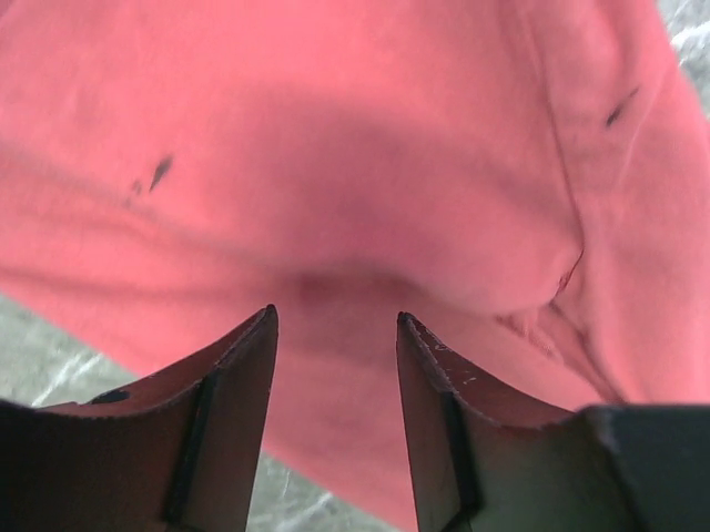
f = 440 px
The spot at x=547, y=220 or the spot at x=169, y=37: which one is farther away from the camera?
The spot at x=547, y=220

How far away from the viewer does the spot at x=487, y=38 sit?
16.0 cm

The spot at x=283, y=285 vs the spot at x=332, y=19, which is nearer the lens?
The spot at x=332, y=19

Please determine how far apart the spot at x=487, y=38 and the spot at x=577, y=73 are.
3.9 cm

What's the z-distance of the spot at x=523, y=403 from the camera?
7.3 cm

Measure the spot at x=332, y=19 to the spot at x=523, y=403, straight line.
14.2 cm

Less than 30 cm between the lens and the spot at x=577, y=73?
Yes

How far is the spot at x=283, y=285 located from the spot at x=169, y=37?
10.0 cm

